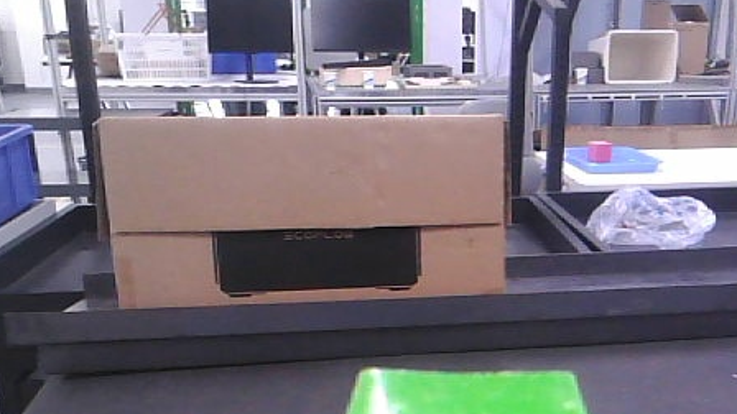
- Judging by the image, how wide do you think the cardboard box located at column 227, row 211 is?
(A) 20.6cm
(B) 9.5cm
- (A)
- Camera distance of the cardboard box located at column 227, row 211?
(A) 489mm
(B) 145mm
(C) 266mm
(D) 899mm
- (D)
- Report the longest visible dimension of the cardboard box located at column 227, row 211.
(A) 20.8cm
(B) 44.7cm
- (B)
